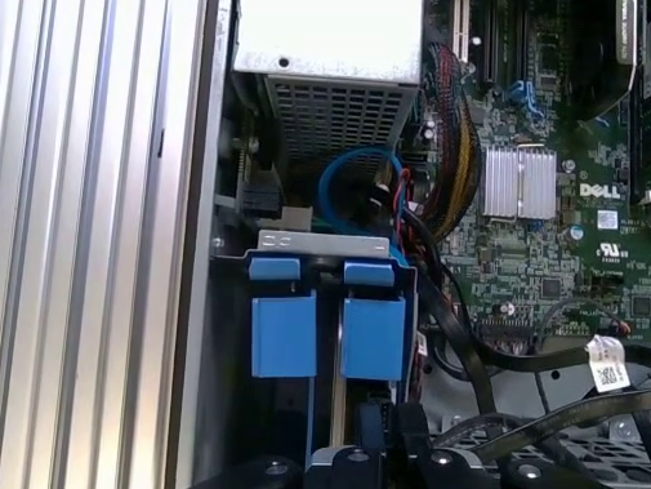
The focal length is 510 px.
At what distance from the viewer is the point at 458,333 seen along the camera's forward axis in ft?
0.662

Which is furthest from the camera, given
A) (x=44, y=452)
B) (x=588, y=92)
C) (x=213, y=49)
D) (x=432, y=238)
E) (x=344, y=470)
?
(x=44, y=452)

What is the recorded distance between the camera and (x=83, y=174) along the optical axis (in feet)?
1.099

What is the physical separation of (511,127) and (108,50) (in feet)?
0.873

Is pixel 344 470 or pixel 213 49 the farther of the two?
pixel 213 49

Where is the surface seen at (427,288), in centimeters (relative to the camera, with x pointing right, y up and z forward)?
(4.3, -1.9, 21.3)

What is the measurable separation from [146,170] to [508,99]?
0.772ft

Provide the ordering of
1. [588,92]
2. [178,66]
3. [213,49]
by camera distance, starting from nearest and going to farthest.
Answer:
[213,49], [588,92], [178,66]

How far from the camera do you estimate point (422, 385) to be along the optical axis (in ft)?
0.999

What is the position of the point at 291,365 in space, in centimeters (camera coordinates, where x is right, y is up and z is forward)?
(-1.1, -4.0, 16.6)

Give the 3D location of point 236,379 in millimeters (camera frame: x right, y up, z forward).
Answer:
(-38, -59, 221)

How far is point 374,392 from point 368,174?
4.42 inches

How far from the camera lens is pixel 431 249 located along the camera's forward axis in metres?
0.232

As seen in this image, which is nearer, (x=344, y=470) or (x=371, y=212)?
(x=344, y=470)

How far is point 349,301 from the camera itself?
0.551 ft

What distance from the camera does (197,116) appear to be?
165 millimetres

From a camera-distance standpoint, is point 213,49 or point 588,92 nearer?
point 213,49

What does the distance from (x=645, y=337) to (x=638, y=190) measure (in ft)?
0.297

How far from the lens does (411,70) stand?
171 mm

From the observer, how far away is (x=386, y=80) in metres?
0.170

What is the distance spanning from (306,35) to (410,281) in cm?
8.9

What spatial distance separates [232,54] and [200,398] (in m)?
0.111

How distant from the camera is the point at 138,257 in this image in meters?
0.328
